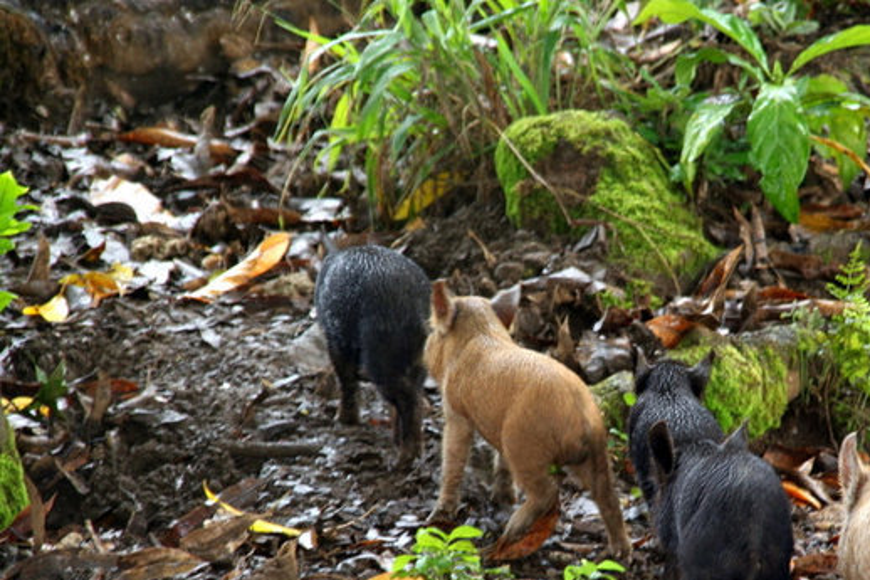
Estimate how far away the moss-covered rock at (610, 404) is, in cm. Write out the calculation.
Edges: (621, 371), (621, 430)
Actual size ≈ 26.6 cm
Size in pixels = 430 − 371 = 59 px
Focal length ≈ 2440 px
Depth = focal length × actual size ÷ size in pixels = 2440 × 26.6 ÷ 59 = 1100.1 cm
